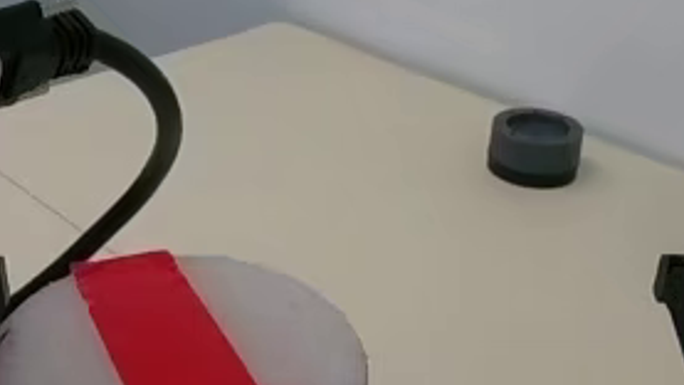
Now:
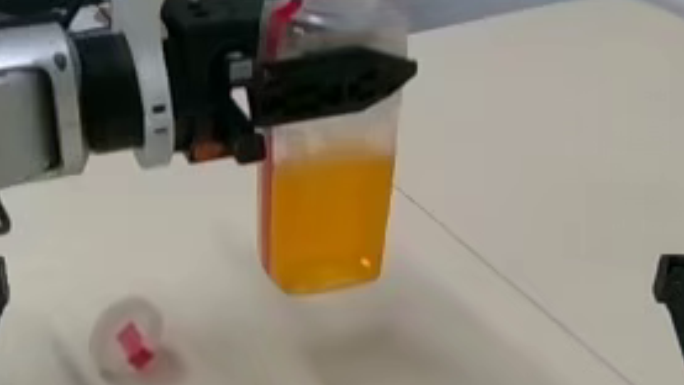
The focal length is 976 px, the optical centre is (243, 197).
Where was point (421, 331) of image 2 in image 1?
hidden
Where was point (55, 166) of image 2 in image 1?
moved
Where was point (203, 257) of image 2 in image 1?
out of view
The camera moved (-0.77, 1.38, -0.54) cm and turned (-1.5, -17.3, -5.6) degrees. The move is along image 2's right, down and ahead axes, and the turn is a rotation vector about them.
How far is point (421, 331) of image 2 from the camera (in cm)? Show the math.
Match in image 1: hidden, so can't triangulate
Estimated depth ≈ 49.6 cm
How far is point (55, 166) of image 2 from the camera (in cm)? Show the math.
Match in image 1: it moved, so can't triangulate
Estimated depth ≈ 38.3 cm
